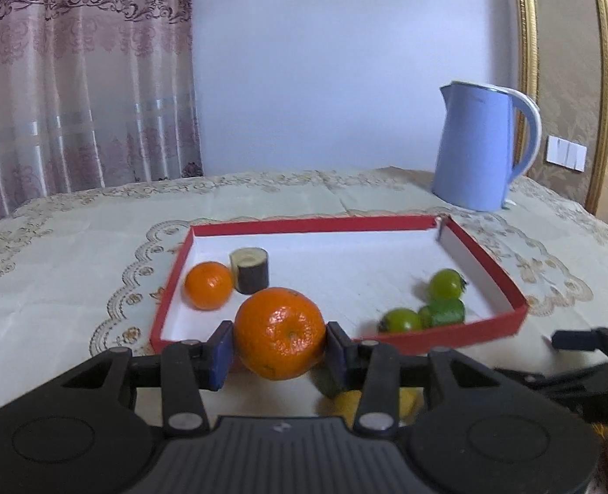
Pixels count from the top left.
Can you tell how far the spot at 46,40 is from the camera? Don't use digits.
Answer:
fifty-five centimetres
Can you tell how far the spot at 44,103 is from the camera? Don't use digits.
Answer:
sixty-two centimetres
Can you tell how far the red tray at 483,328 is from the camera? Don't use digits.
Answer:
twenty-three centimetres
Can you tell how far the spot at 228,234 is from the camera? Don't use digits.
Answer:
thirty-seven centimetres
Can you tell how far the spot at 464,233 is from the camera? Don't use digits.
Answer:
thirty-six centimetres
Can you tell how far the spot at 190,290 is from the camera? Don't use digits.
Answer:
twenty-six centimetres
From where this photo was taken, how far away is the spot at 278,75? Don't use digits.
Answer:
one hundred eleven centimetres
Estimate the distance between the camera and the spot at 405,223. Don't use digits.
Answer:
forty centimetres
